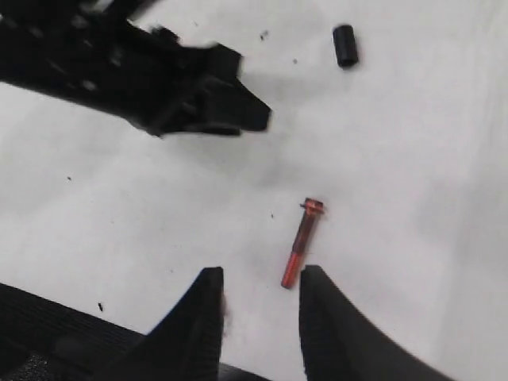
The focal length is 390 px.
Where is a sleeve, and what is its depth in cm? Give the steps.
Location: (345, 44)
Endpoints: (341, 24), (349, 68)
Span in pixels = √((349 - 341)² + (68 - 24)²) = 45 px
Real span ≈ 3.5 cm
Distance from the camera = focal length × real span / span in pixels = 390 × 3.5 / 45 = 30.3 cm
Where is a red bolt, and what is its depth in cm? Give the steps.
Location: (302, 242)
Endpoints: (292, 287), (315, 199)
Span in pixels = √((315 - 292)² + (287 - 199)²) = 91 px
Real span ≈ 7.1 cm
Distance from the camera = focal length × real span / span in pixels = 390 × 7.1 / 91 = 30.4 cm
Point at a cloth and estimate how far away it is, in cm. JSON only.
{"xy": [413, 199], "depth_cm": 28.8}
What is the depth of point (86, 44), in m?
0.197
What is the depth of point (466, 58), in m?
0.297
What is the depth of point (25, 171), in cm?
40.6
